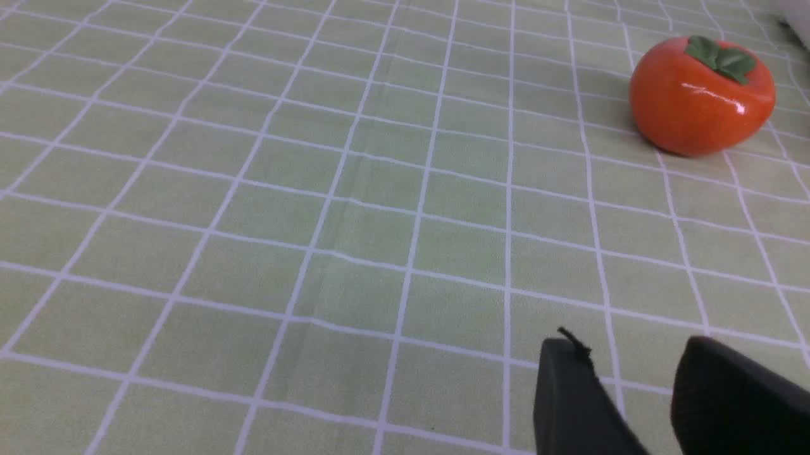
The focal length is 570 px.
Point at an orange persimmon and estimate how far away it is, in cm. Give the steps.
Location: (701, 95)
Edges: (687, 157), (715, 40)
Span in pixels = sqrt((715 - 687)**2 + (157 - 40)**2) = 120 px
Physical span ~ 7.4 cm
Distance = focal length * physical span / span in pixels = 570 * 7.4 / 120 = 35.1 cm
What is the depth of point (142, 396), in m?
0.20
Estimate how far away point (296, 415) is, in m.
0.20
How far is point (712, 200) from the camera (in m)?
0.33
